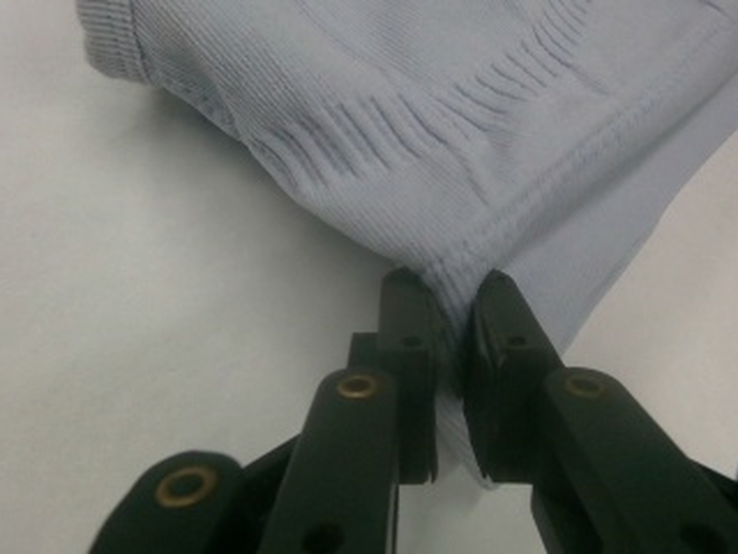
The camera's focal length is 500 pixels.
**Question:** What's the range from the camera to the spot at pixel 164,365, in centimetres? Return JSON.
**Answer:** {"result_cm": 11.1}

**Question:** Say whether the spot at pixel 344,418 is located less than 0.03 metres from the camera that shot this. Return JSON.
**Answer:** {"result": false}

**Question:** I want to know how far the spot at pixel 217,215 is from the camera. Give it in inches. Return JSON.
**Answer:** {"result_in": 5.0}

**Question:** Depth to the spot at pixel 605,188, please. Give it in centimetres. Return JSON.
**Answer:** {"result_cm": 16.1}

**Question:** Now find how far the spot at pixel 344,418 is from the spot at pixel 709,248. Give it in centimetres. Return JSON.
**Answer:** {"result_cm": 16.7}

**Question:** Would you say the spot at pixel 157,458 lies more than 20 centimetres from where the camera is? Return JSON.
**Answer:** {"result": false}

